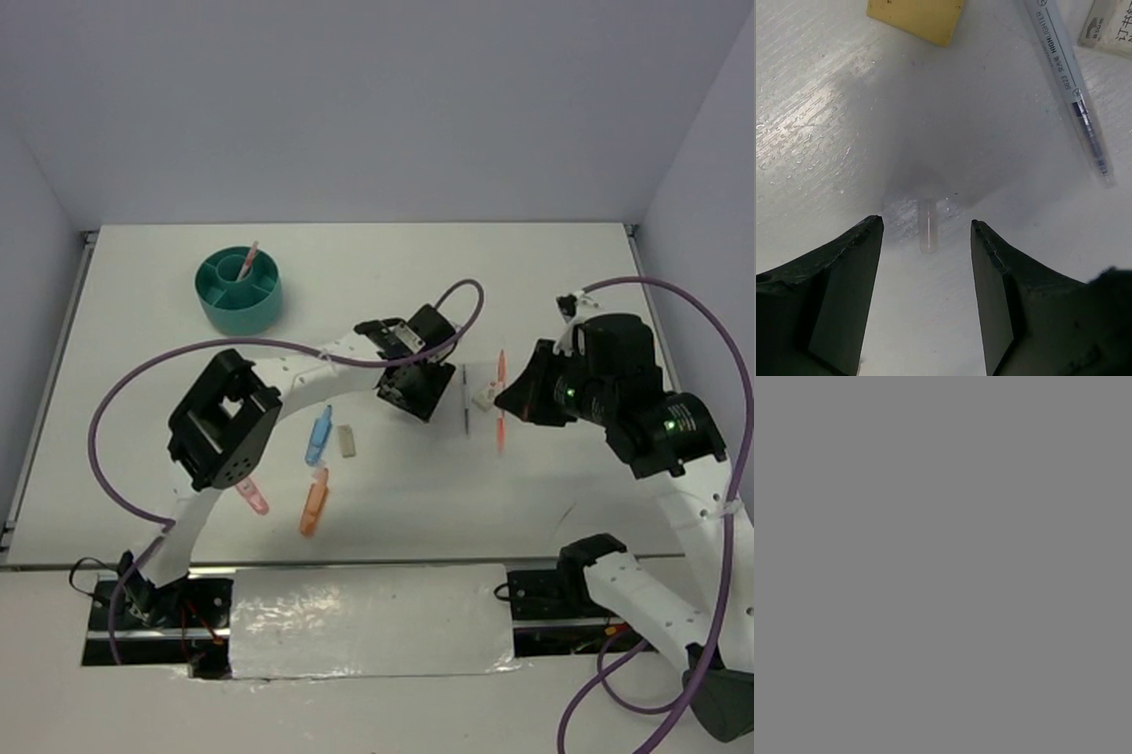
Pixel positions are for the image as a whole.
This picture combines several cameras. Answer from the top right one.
(1) how far is the tan eraser at (915,16) away from the gripper tips
In inches, please.
Solution: 3.5
(2) Left/right offset of the dark pen at (1070,87) with respect to the end effector? In inches, please. Count right as positive.
Solution: 2.5
(3) How much approach distance remains between the fingertips and the dark pen at (1070,87)? In inches, please.
Solution: 1.5
